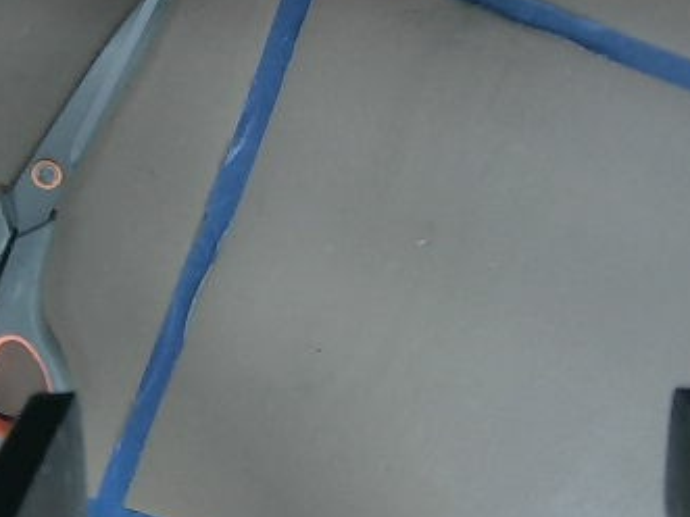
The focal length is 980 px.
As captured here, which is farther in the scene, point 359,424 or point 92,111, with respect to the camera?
point 359,424

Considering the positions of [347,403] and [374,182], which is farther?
[347,403]

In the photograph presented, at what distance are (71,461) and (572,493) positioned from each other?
0.300 m

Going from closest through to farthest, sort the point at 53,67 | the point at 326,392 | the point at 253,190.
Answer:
1. the point at 53,67
2. the point at 253,190
3. the point at 326,392

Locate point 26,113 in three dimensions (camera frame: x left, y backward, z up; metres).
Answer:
(0.110, -0.330, 0.050)

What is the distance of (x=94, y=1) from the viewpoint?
31.8cm

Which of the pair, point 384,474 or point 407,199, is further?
point 384,474

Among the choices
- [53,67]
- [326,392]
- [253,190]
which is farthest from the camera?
[326,392]

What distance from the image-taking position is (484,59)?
0.334m

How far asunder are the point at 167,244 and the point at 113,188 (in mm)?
28

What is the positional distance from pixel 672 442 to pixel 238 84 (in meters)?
0.223

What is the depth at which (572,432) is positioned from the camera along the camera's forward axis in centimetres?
39.0

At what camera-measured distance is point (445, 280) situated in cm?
36.3

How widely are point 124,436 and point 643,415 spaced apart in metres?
0.201

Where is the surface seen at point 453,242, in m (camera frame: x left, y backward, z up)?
(-0.039, -0.358, 0.006)

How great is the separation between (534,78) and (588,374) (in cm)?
11.8

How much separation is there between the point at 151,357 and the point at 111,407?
0.086 feet

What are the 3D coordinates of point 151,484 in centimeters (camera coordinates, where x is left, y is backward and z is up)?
(7.6, -38.7, -8.8)

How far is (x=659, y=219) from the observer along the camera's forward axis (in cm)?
36.1

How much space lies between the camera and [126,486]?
0.387 m

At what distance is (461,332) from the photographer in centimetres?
37.2

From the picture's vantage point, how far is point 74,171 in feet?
1.111

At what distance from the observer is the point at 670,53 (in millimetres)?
338
